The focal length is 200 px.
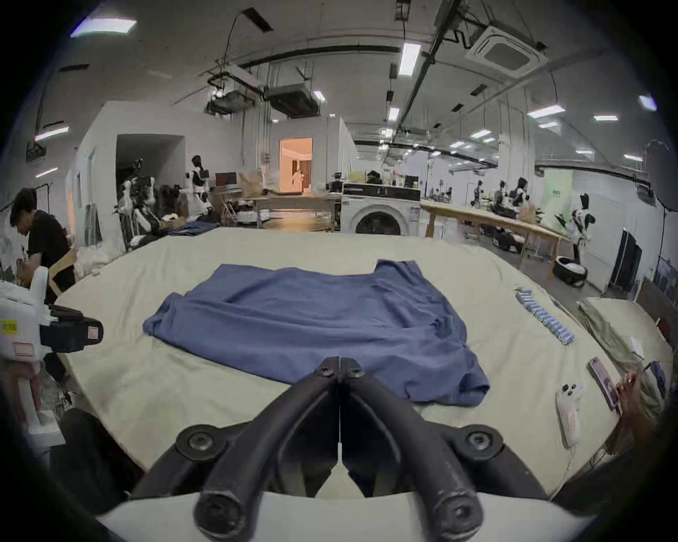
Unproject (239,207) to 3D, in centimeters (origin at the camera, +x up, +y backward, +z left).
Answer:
(132.3, -373.1, 206.2)

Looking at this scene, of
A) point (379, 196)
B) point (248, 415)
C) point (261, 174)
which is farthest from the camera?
point (261, 174)

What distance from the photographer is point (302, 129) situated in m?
5.247

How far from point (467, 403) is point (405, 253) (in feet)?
2.106

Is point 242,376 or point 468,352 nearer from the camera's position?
point 242,376

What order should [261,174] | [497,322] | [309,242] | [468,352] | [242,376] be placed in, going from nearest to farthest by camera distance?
[242,376] → [468,352] → [497,322] → [309,242] → [261,174]

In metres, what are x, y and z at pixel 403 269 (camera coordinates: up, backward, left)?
(0.005, -0.516, -0.170)

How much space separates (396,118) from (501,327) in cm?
776.5

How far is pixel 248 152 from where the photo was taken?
5.074m

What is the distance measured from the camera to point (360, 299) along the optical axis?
437 mm

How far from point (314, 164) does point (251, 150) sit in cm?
203.3

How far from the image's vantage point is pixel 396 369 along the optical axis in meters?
0.267

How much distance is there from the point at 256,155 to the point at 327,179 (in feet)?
7.826

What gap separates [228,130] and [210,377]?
266.11 inches

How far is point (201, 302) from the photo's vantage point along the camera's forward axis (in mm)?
366

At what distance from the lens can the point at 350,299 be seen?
437mm

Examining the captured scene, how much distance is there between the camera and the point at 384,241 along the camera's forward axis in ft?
3.091

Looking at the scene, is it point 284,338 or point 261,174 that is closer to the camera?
point 284,338

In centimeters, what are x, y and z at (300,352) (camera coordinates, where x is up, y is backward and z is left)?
(-12.6, -29.0, 5.9)

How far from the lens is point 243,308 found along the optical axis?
36.4 cm

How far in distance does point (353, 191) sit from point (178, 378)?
4.685ft

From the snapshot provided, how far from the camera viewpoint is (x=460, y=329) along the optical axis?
1.092 ft

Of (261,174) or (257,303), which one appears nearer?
(257,303)
